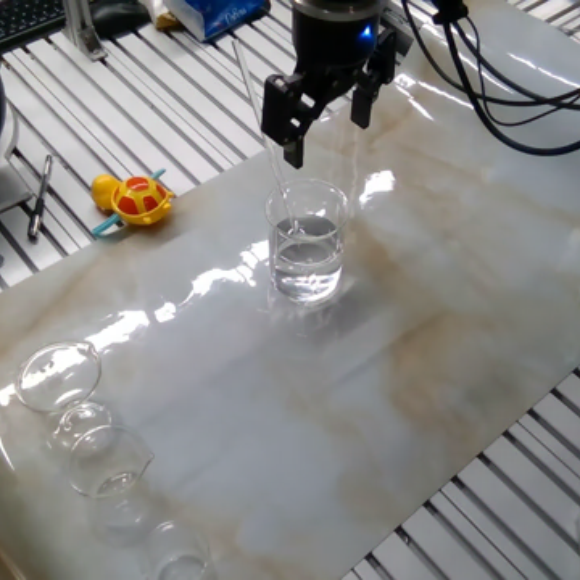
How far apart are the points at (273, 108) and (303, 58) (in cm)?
5.0
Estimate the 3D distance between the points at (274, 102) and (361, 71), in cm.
8.8
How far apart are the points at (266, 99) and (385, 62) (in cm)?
13.1
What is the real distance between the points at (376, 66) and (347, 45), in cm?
12.3
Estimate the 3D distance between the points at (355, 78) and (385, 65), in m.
0.05
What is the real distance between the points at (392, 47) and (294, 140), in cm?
12.8
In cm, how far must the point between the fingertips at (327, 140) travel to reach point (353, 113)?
4.4
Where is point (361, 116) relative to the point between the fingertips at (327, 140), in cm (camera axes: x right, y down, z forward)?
3.4, -2.6, 0.8
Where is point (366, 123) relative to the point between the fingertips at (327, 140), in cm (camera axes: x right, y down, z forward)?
3.9, -1.9, 0.7
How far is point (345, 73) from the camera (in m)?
0.68
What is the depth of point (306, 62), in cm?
64.0
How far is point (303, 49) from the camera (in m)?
0.63
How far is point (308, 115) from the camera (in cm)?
67.2
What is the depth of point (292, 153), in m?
0.71
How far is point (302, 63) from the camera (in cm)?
64.6
